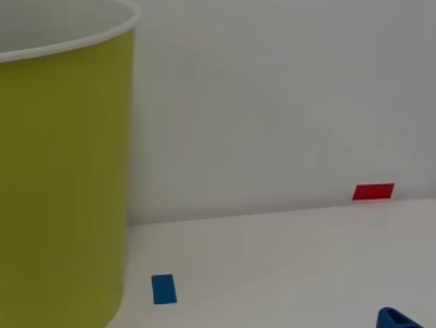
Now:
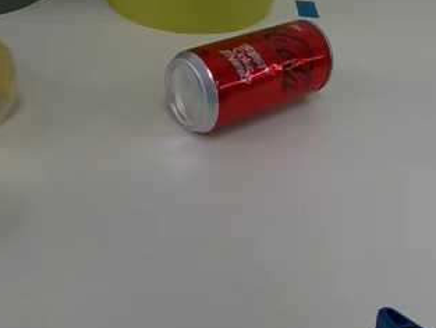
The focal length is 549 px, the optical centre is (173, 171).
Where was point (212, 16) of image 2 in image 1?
out of view
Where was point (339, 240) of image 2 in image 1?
out of view
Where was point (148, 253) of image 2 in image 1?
out of view
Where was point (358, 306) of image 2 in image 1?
out of view
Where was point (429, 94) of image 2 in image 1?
out of view
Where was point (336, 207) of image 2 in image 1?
out of view
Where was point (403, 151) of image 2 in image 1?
out of view
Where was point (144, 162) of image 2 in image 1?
out of view
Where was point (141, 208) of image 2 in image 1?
out of view
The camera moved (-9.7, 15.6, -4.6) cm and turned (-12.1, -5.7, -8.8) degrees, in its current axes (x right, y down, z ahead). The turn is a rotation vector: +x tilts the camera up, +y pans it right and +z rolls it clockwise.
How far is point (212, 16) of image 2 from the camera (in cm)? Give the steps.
Match in image 1: out of view, so can't triangulate
Depth: about 45.5 cm
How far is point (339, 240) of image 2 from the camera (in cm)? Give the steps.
Match in image 1: out of view, so can't triangulate
Depth: about 28.8 cm
